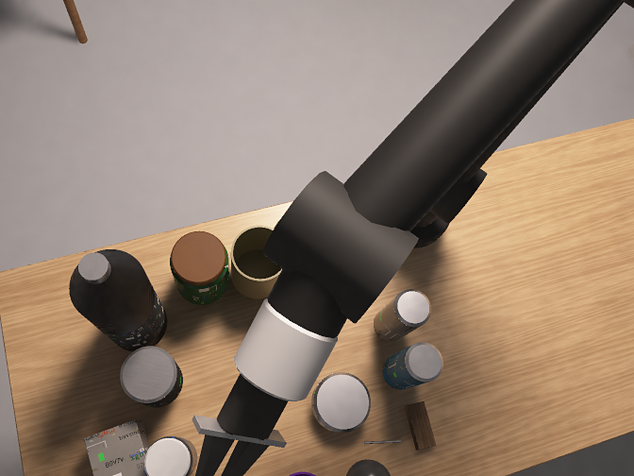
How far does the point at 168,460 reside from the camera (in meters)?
0.715

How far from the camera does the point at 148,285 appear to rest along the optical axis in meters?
0.695

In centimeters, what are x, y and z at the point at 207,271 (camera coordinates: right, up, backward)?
(-15.1, -4.6, -80.3)

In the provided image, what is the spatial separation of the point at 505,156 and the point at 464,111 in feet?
2.071

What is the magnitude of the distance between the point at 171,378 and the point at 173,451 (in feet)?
0.307

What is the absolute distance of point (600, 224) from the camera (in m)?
1.056

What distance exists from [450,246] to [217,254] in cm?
41.0

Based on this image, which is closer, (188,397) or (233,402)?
(233,402)

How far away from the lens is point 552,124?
198.9 centimetres

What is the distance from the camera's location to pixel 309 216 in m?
0.470

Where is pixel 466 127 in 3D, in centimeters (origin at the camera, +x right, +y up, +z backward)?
(12.1, 8.9, -48.6)

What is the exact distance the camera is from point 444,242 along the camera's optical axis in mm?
1005

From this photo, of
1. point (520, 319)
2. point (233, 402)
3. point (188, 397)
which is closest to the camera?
point (233, 402)

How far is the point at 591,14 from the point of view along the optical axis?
0.498m

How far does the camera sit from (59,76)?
1805mm

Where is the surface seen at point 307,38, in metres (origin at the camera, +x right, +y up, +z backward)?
(-0.034, 0.668, -1.973)

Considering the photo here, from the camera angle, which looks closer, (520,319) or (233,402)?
(233,402)

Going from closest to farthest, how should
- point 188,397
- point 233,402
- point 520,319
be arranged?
point 233,402
point 188,397
point 520,319

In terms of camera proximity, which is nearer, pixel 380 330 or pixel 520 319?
pixel 380 330

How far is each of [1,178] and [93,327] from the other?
102.8 centimetres

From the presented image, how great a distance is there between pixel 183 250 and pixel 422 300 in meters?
0.338

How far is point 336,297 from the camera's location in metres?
0.482

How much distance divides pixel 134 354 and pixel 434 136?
1.645 ft
